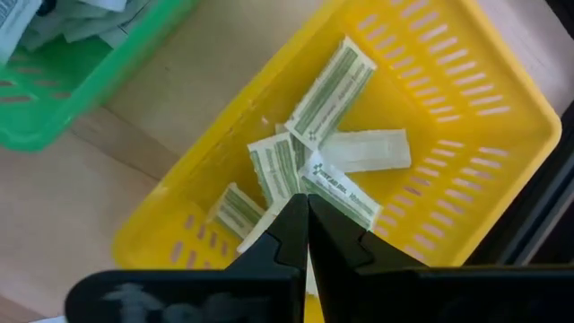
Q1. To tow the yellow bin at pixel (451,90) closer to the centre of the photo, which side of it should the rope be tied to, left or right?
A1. Left.

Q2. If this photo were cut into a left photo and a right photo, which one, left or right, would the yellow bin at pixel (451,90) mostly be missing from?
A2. Left.

